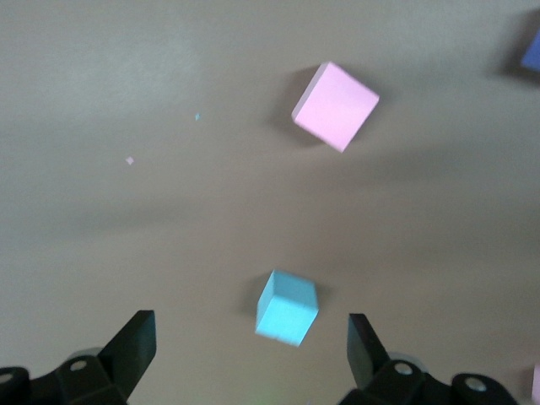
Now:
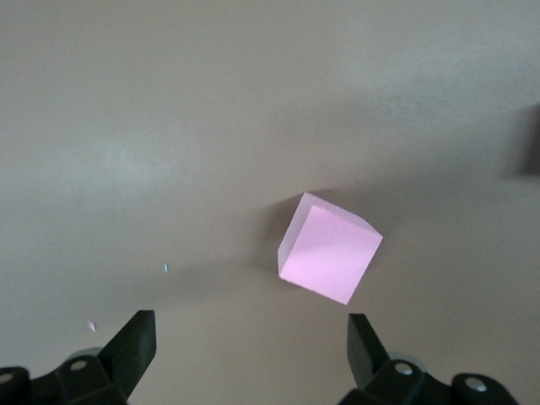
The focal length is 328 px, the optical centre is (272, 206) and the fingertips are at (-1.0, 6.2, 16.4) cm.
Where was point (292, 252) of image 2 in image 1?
[306, 102]
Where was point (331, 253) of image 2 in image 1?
[338, 105]
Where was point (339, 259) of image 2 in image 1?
[343, 111]
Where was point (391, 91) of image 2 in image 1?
out of view
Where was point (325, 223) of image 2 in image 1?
[336, 80]
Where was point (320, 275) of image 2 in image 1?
[326, 122]
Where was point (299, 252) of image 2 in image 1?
[312, 102]
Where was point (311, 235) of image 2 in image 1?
[324, 89]
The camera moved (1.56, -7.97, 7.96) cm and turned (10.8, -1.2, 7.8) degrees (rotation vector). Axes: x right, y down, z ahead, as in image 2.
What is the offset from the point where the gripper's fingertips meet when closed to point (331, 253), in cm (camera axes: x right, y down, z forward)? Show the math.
Same point in image 1: (338, 105)
Lens distortion: small
Without the rotation = (338, 105) rotated by (-10.8, 1.2, -7.8) degrees = (333, 161)
Parallax in y = 161 − 253 = -92 px
Pixels from centre = 161 − 206 = -45 px
Depth = (focal length × move down − pixels from centre × move ahead) ÷ parallax = (328 × (-7.97) − (-45) × 7.96) ÷ (-92) = (-2614.16 − (-358.2)) ÷ (-92) = -2255.96 ÷ (-92) = 24.5 cm
Right of the camera = (x − centre x) × depth ÷ focal length = (331 − 272) × 24.5 ÷ 328 = 4.4 cm
Down from the camera = (y − centre y) × depth ÷ focal length = (253 − 206) × 24.5 ÷ 328 = 3.5 cm
Offset = (right, down, depth) − fingertips = (4.4, 3.5, 24.5) − (-1.0, 6.2, 16.4) = (5.4, -2.7, 8.1) cm
Between the fingers? no
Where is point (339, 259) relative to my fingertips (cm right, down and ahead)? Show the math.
Same point in image 1: (343, 111)
Lens distortion: small
Without the rotation = (343, 111) rotated by (-10.8, 1.2, -7.8) degrees = (338, 166)
Parallax in y = 166 − 259 = -93 px
Pixels from centre = 166 − 206 = -40 px
Depth = (focal length × move down − pixels from centre × move ahead) ÷ parallax = (328 × (-7.97) − (-40) × 7.96) ÷ (-93) = (-2614.16 − (-318.4)) ÷ (-93) = -2295.76 ÷ (-93) = 24.7 cm
Right of the camera = (x − centre x) × depth ÷ focal length = (339 − 272) × 24.7 ÷ 328 = 5.0 cm
Down from the camera = (y − centre y) × depth ÷ focal length = (259 − 206) × 24.7 ÷ 328 = 4.0 cm
Offset = (right, down, depth) − fingertips = (5.0, 4.0, 24.7) − (-1.0, 6.2, 16.4) = (6.0, -2.2, 8.3) cm
Between the fingers? no
